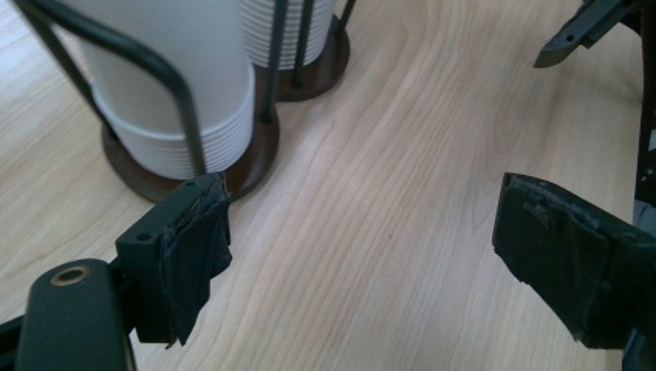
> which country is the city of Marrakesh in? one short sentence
Marrakesh is in Morocco.
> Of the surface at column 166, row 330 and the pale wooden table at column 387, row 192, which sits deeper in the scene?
The pale wooden table at column 387, row 192
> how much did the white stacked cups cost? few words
Can't tell from the photo.
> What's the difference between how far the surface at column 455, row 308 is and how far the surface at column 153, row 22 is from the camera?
11.0 cm
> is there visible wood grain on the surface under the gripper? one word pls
Yes
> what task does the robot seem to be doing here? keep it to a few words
Possibly reaching for stacked cups.
